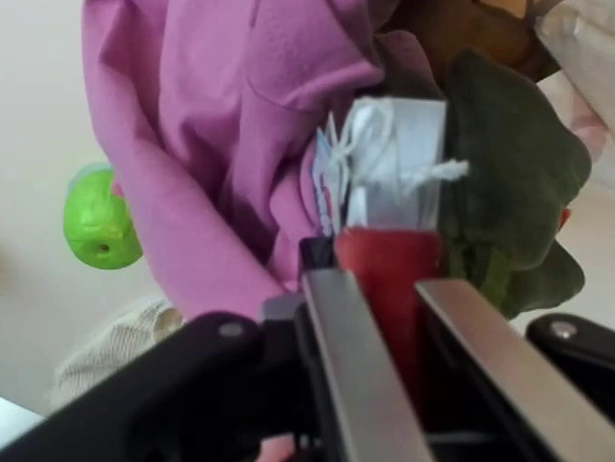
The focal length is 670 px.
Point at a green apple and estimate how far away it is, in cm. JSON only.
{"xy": [96, 217], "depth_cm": 53.0}
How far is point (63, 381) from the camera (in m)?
0.768
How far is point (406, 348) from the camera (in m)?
0.133
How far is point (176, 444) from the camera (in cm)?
9.9
